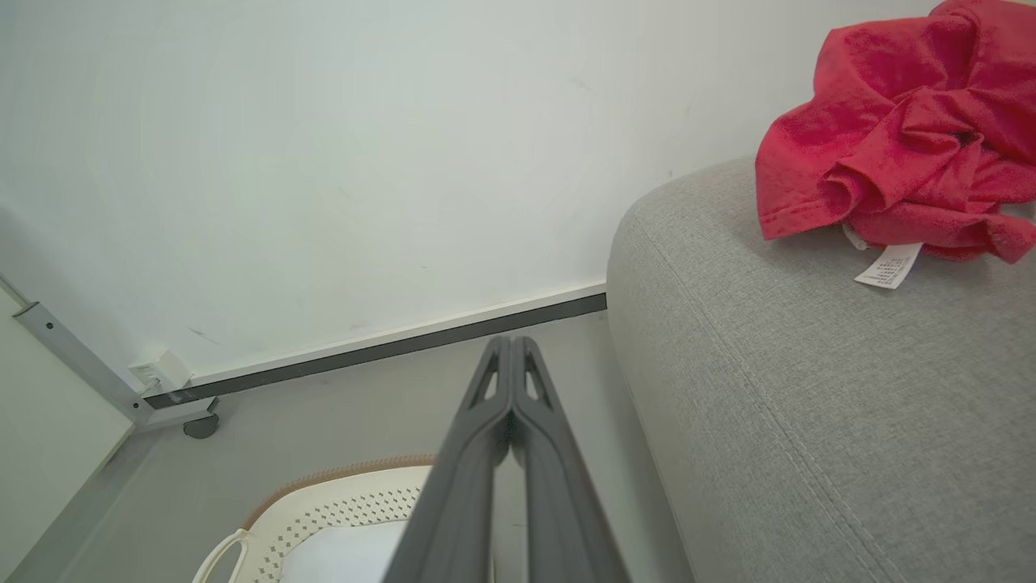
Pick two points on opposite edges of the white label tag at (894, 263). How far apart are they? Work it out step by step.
Physical span ≈ 3.3 cm
Opposite edges: (872, 286), (914, 244)
Apparent span = √((914 - 872)² + (286 - 244)²) = 59 px
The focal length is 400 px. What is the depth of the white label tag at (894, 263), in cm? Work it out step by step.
Distance from the camera = focal length × physical span / apparent span = 400 × 3.3 / 59 = 22.4 cm
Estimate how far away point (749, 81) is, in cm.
59.3
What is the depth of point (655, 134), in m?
0.639
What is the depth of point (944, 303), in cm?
19.9
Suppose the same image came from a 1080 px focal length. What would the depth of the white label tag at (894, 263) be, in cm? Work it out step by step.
Distance from the camera = focal length × physical span / apparent span = 1080 × 3.3 / 59 = 60.4 cm
